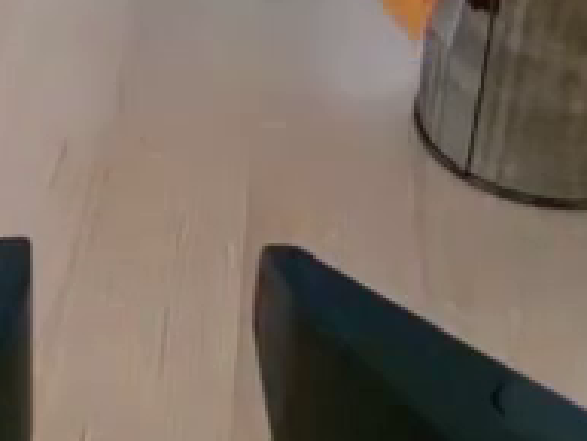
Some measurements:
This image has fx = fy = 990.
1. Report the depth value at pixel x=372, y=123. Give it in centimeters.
32.1 cm
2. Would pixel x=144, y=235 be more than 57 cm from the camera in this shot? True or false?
false
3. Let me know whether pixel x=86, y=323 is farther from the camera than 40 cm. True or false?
false
